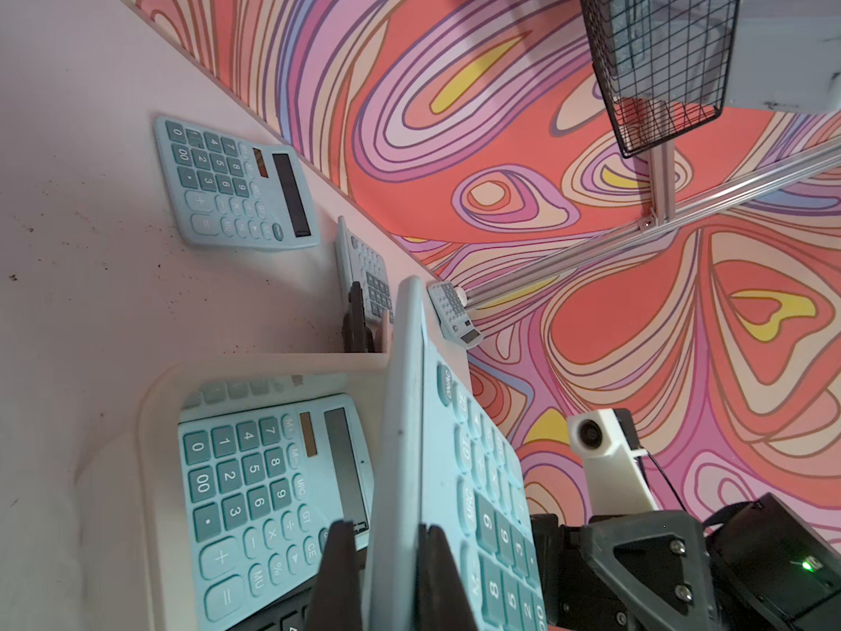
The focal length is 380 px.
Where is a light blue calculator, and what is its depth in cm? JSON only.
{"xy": [235, 182], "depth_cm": 38.5}
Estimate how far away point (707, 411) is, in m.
0.634
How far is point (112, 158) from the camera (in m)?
0.310
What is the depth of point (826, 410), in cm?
55.5
